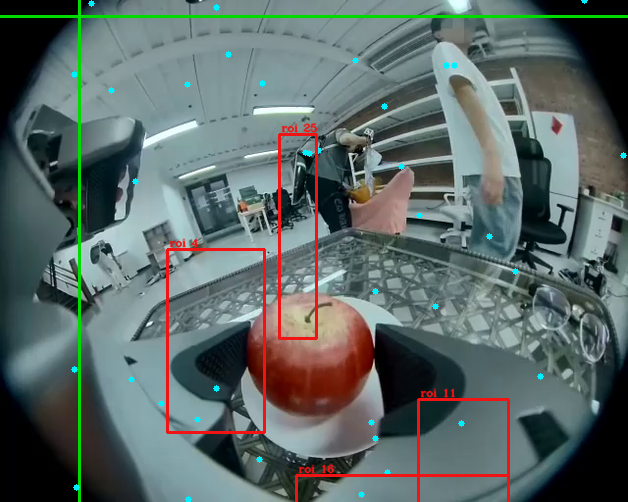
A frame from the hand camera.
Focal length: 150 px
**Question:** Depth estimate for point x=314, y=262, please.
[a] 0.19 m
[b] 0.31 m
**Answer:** [b] 0.31 m

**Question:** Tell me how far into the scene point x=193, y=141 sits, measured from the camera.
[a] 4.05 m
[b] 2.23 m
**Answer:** [b] 2.23 m

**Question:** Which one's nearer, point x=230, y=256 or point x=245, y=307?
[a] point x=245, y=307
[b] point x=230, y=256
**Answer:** [a] point x=245, y=307

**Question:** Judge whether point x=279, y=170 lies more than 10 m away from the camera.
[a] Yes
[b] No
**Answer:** [b] No

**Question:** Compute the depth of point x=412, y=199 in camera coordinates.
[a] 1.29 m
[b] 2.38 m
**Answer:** [b] 2.38 m

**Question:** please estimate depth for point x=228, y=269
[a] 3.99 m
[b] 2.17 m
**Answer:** [b] 2.17 m

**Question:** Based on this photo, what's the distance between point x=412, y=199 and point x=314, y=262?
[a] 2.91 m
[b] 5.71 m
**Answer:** [a] 2.91 m

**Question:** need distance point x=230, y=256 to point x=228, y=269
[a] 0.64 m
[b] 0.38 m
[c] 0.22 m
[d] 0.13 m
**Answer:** [a] 0.64 m

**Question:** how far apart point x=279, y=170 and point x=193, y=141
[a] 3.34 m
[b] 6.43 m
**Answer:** [a] 3.34 m

